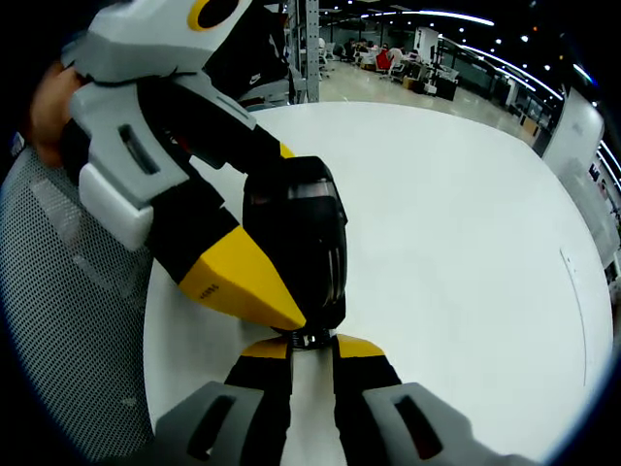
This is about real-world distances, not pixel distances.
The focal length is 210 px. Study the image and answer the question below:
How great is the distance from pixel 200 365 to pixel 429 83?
187.88 inches

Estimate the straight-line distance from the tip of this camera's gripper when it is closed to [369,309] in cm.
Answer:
3.9

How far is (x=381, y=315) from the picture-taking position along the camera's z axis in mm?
130

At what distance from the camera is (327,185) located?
8.5 cm

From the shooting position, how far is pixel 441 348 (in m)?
0.112

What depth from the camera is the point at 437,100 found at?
8.839 ft

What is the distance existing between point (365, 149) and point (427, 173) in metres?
0.087

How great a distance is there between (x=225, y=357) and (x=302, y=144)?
0.843 ft

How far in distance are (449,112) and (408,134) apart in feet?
11.876

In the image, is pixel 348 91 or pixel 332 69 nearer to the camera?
pixel 348 91

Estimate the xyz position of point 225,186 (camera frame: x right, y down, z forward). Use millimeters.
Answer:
(-99, -61, 212)

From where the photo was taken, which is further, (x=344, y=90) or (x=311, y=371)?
(x=344, y=90)

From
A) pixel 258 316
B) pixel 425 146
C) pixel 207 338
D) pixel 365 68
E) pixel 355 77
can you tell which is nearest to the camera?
pixel 258 316

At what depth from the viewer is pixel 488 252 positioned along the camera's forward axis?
0.153m

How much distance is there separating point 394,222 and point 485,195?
17.2 centimetres

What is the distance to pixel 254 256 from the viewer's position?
0.217 feet

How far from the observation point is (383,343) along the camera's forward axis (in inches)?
4.69

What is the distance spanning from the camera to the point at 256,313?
0.069 metres

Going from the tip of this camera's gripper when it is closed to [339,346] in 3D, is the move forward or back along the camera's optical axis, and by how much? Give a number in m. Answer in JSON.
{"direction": "back", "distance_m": 0.033}

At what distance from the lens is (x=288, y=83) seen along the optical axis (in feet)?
2.182

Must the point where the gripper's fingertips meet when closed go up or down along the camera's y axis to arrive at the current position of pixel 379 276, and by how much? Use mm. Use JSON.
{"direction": "up", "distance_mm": 35}

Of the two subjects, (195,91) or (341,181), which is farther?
(341,181)

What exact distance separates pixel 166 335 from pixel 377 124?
39.6cm

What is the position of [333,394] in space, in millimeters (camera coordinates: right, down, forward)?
(13, 96, 101)

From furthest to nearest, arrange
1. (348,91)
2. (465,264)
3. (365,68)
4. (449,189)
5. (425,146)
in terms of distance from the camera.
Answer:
1. (365,68)
2. (348,91)
3. (425,146)
4. (449,189)
5. (465,264)

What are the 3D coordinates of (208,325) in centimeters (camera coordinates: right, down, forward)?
(-7.7, 6.3, 12.7)

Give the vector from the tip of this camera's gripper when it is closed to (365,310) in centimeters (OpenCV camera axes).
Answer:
(3.2, -1.4, 0.8)
